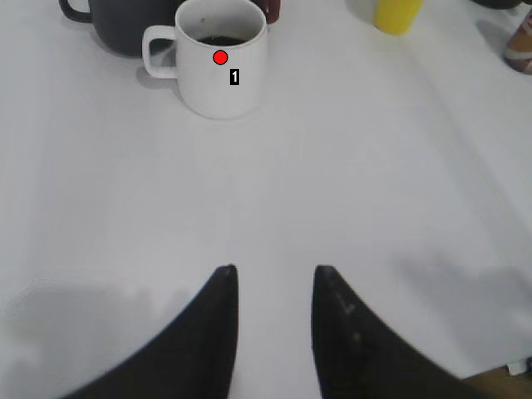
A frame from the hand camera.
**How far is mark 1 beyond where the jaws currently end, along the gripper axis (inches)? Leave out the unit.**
10.6

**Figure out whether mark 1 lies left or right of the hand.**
left

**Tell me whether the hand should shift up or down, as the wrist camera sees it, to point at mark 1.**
up

